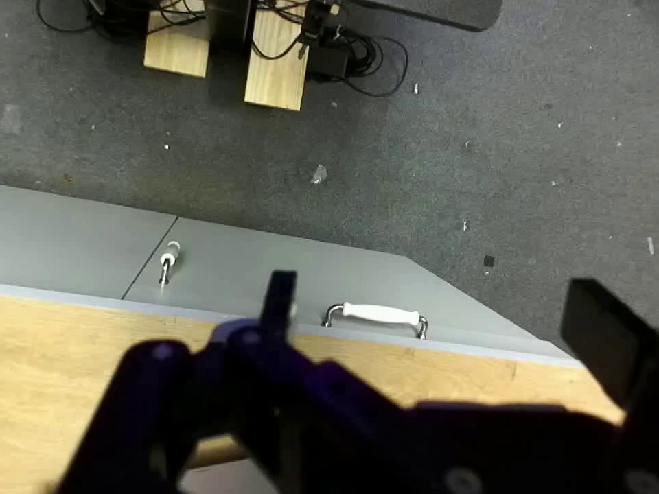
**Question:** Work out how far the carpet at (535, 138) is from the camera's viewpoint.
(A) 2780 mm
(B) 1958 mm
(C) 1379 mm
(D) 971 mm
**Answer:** C

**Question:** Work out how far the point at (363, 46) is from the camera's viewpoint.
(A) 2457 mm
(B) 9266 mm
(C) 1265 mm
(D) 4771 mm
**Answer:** C

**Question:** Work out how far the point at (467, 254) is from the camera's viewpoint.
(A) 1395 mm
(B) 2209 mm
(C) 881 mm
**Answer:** A

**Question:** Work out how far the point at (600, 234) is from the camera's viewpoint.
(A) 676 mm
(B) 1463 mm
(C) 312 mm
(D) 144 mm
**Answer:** B

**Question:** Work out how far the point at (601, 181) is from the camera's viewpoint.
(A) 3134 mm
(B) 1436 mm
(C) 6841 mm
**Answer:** B

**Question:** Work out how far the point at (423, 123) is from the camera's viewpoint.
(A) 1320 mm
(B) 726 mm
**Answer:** A

